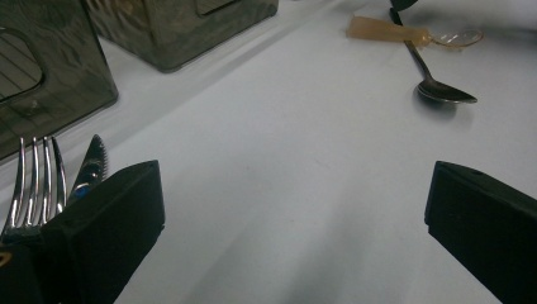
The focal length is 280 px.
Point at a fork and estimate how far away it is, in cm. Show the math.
Position in the image: (32, 210)
Edge pixels: (14, 187), (65, 198)
Apparent size = sqrt((65 - 14)^2 + (198 - 187)^2) = 52 px
Real size: about 2.6 cm
Distance = focal length * real size / apparent size = 280 * 2.6 / 52 = 14.0 cm
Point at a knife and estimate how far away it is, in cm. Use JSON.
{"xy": [91, 172], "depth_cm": 14.6}
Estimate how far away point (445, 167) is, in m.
0.078
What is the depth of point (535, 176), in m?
0.176
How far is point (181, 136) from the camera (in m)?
0.170
